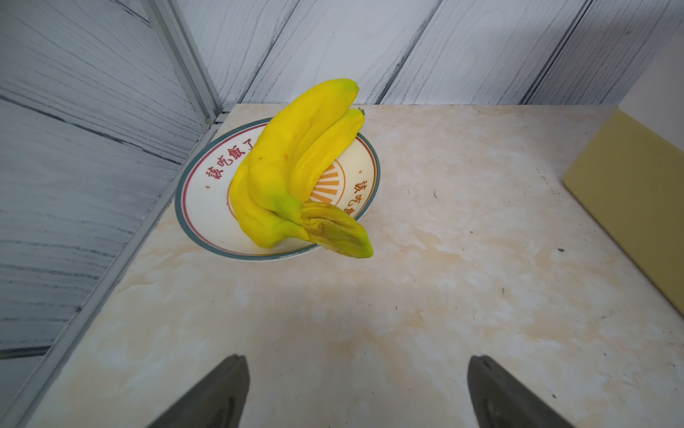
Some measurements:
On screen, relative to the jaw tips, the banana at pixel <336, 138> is higher.
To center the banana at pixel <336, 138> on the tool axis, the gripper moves 0.6 inches left and 2.1 inches up.
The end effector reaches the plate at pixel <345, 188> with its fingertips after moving 0.2 inches left, 0.4 inches up and 6.9 inches forward.
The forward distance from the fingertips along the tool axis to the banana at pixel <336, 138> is 7.7 inches.
